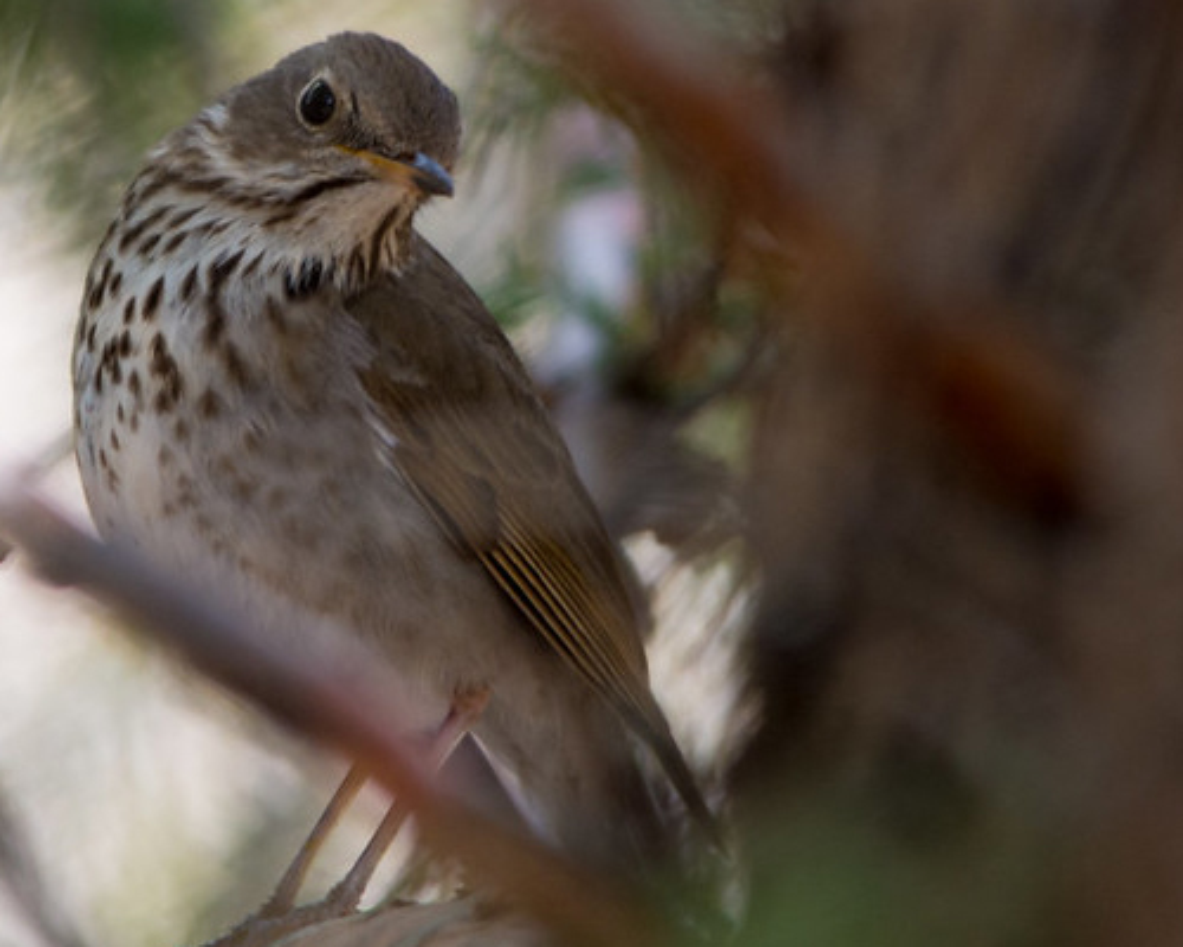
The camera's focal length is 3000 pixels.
<question>Between the bird at 365,439 and pixel 829,607, which is further from where the shot was taken?</question>
<answer>The bird at 365,439</answer>
<question>Can you estimate how far pixel 1167,559 is from the bird at 365,439, in centimeters?</question>
<answer>About 15.5cm</answer>
<question>How far is it from pixel 1091,569 over to pixel 829,607, in centimeters?</question>
<answer>About 2.9cm</answer>
<question>In terms of depth, which comes first from the camera: pixel 573,379 or pixel 1167,559?</question>
<answer>Pixel 1167,559</answer>
<question>Let me know the depth of pixel 1091,569. Answer in centimeters.</question>
<answer>About 26.2cm</answer>
